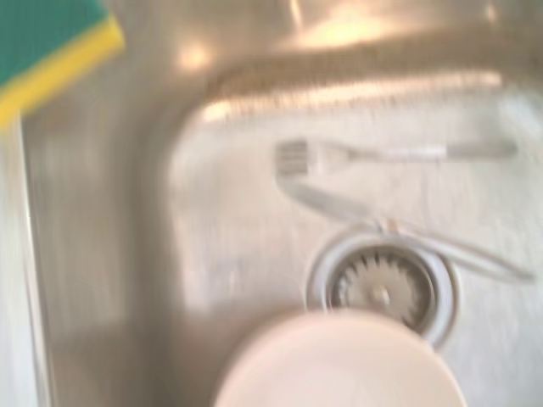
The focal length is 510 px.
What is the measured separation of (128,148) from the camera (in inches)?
14.71

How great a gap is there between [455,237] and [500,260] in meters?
0.039

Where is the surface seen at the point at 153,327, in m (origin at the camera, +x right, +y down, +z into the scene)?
(-0.089, 0.087, 0.365)

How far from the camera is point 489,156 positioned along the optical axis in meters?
0.402

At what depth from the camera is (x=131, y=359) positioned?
30.7 centimetres

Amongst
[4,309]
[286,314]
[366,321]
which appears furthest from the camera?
[286,314]

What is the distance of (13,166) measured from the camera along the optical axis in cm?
20.1

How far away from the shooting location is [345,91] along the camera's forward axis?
1.298 ft

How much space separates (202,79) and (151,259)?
141mm

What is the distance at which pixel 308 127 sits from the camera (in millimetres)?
392

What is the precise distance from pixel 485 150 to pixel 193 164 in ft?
0.749

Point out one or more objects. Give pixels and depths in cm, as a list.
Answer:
- white bowl [339, 365]: 31.3 cm
- fork [374, 154]: 39.5 cm

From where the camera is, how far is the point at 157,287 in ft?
1.223

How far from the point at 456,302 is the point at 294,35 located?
24.1 centimetres

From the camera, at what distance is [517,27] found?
0.408 m

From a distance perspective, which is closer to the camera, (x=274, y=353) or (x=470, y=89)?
(x=274, y=353)

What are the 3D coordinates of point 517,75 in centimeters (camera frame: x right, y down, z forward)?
(18.9, -10.4, 40.7)

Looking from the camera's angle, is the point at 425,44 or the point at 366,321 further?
the point at 425,44
